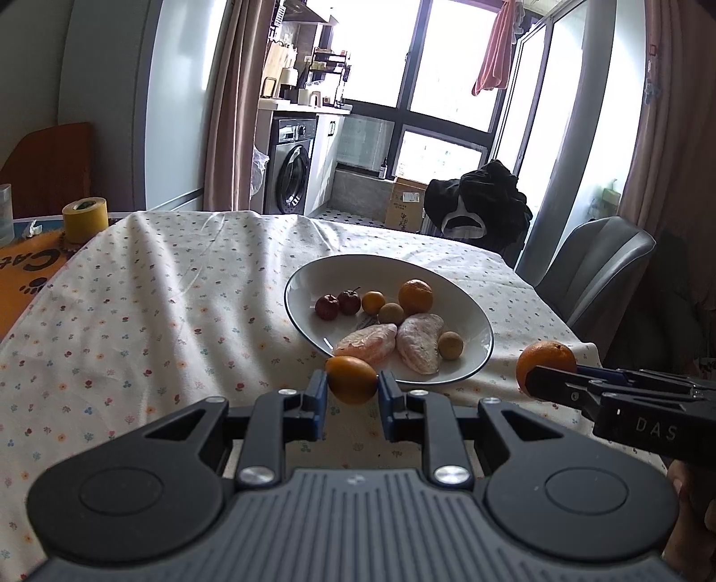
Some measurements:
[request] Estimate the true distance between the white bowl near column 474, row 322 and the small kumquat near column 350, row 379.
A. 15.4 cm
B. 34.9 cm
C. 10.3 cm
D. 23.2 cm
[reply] D. 23.2 cm
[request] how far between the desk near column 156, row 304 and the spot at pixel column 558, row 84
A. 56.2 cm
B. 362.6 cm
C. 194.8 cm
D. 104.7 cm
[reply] C. 194.8 cm
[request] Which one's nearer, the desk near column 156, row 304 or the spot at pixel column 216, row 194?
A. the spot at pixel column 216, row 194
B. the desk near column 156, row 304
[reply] B. the desk near column 156, row 304
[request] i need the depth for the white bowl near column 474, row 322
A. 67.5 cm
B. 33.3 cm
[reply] B. 33.3 cm
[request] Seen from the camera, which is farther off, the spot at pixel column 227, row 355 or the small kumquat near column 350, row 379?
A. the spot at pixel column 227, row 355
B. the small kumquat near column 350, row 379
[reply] A. the spot at pixel column 227, row 355
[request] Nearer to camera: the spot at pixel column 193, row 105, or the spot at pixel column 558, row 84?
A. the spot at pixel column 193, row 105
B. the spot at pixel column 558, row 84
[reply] A. the spot at pixel column 193, row 105
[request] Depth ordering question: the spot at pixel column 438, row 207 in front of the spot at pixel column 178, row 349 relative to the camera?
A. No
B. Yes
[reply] A. No
